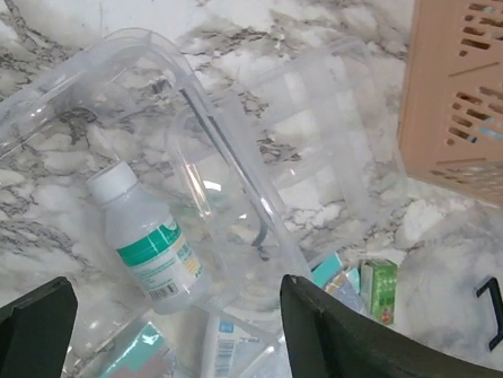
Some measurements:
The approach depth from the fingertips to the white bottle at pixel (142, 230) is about 0.092 m.
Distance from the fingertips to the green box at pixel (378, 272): 0.304 m.
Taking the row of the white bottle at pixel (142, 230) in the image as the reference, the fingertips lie below it.
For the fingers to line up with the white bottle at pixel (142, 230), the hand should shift 0.026 m to the left.
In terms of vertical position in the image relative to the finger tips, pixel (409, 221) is further up.
